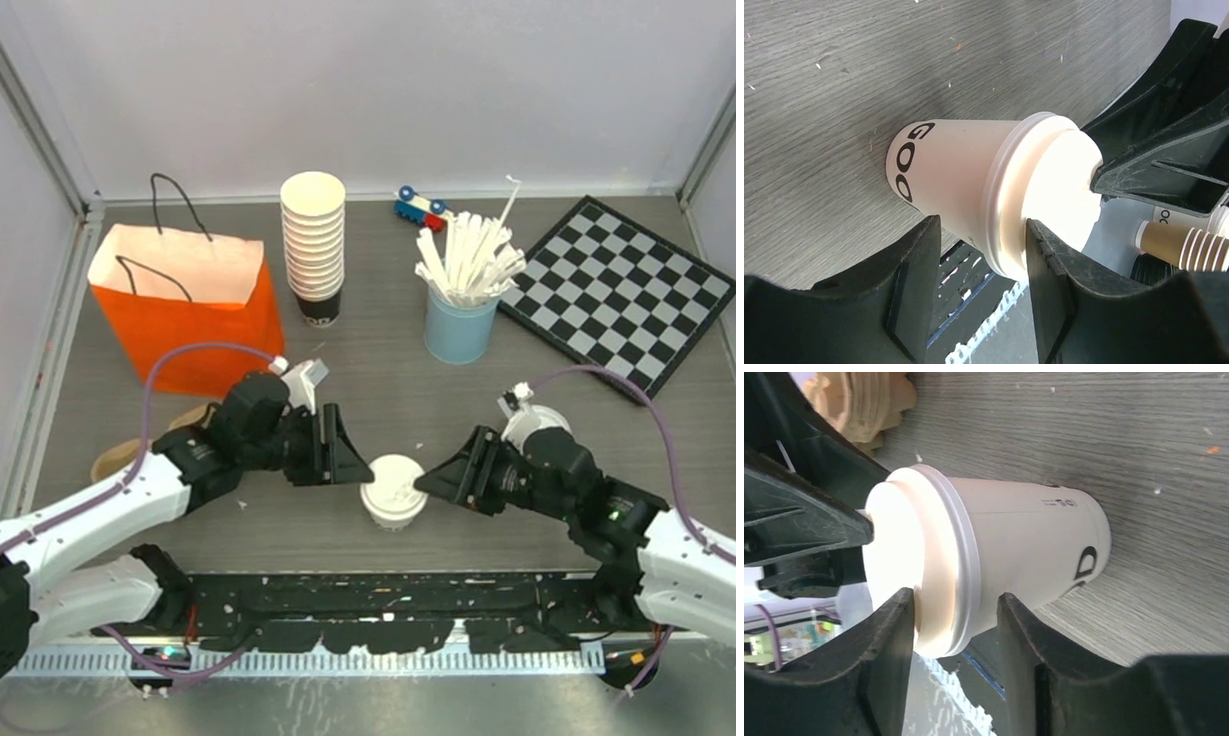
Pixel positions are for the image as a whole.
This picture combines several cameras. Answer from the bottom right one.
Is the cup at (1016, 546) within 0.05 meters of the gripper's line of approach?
yes
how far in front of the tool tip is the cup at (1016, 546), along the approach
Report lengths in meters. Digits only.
0.020
